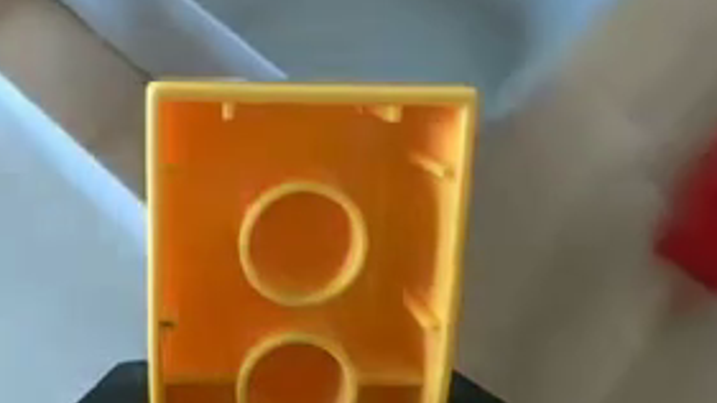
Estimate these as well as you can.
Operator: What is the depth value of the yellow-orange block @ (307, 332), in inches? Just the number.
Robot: 3.3
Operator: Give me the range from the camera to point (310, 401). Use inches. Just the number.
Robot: 3.4
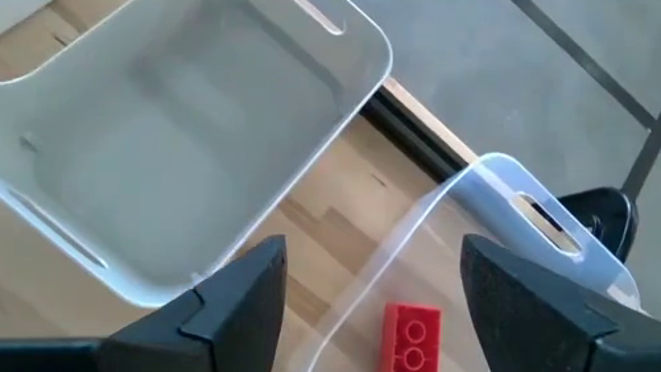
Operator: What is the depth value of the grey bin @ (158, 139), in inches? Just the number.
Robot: 10.9
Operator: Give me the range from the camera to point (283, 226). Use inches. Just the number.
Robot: 11.4
